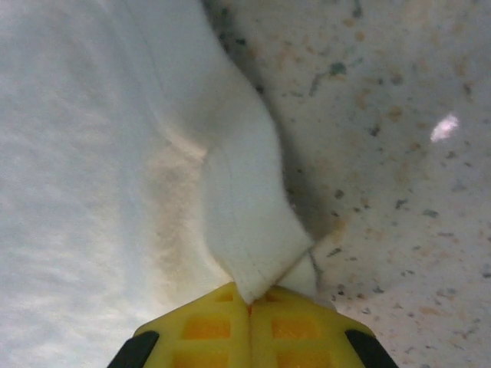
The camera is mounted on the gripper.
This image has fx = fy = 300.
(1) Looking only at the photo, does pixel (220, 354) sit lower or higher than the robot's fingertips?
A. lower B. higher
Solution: A
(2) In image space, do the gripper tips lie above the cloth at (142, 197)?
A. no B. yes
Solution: A
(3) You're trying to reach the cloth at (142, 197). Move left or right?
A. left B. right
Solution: A
